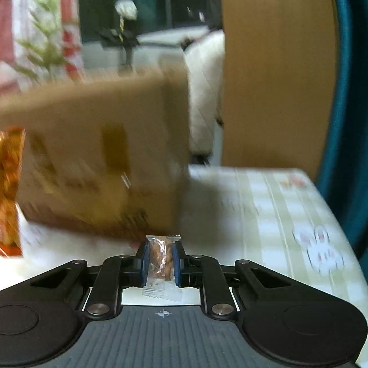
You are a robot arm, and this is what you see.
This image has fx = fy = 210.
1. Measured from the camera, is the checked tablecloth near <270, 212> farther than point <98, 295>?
yep
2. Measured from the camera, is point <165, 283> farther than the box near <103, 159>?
nope
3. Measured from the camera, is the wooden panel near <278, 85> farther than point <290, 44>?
yep
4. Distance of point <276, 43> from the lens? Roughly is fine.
Depth: 41 cm.
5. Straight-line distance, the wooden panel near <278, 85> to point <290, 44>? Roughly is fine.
Estimated: 12 cm.
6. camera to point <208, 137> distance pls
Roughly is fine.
Looks like 87 cm.
